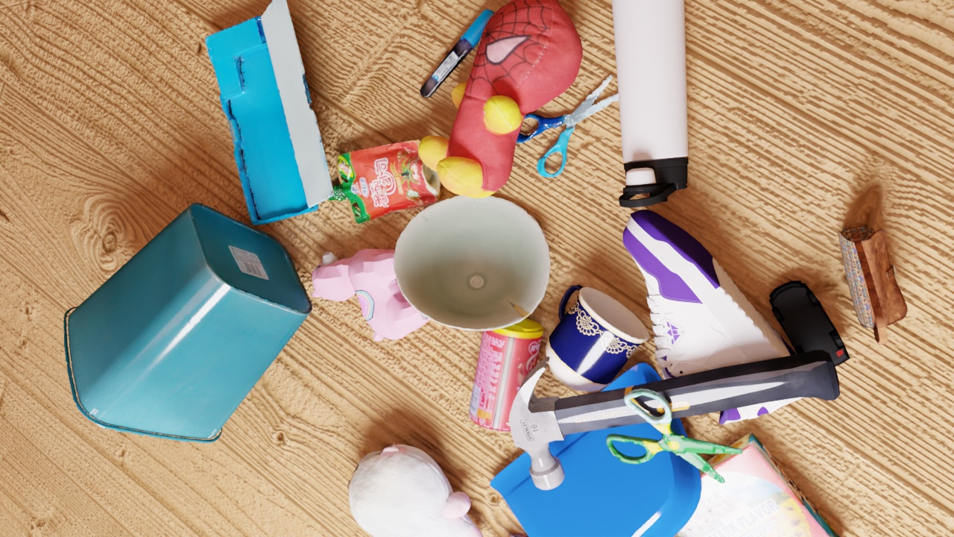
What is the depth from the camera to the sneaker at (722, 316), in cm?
69.2
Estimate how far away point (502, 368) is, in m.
0.743
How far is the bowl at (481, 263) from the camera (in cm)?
76.7
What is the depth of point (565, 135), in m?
0.730
